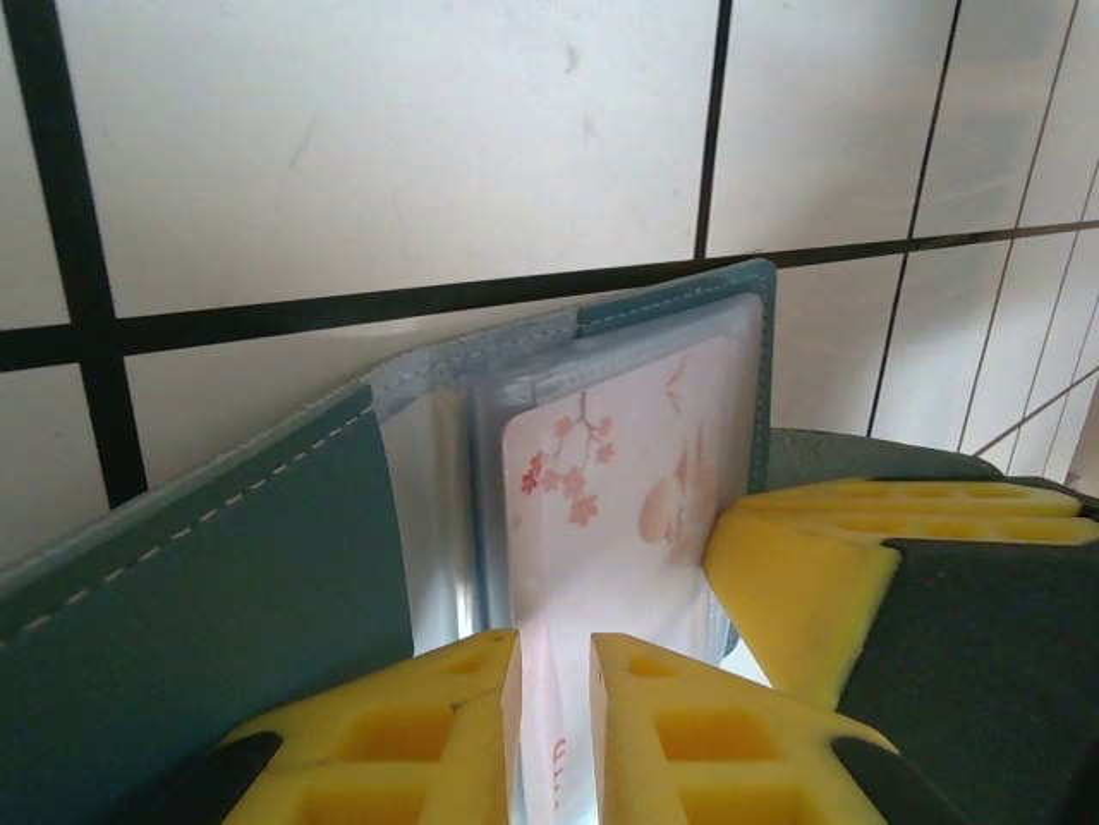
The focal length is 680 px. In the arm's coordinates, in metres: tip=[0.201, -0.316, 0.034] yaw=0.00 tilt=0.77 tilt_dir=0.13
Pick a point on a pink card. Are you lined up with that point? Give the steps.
Pink card: pixel (619, 466)
Going straight down, the gripper lands at: (502, 624)
Error right in the picture ≈ 0.026 m
Error up in the picture ≈ 0.018 m
Picture right, in the arm's axes = (cos(yaw), sin(yaw)) = (cos(0.00), sin(0.00)) = (1.000, 0.000)
Picture up, in the arm's axes = (-sin(yaw), cos(yaw)) = (0.000, 1.000)
Move = error right · picture right + error up · picture up = 0.026 · (1.000, 0.000) + 0.018 · (0.000, 1.000) = (0.026, 0.018) m
Target = tip + move = (0.201, -0.316) + (0.026, 0.018) = (0.227, -0.298) m
Distance to move = √(0.026² + 0.018²) = 0.032 m
Lined up (within 0.02 m)? 0.032 ≥ 0.02, so no
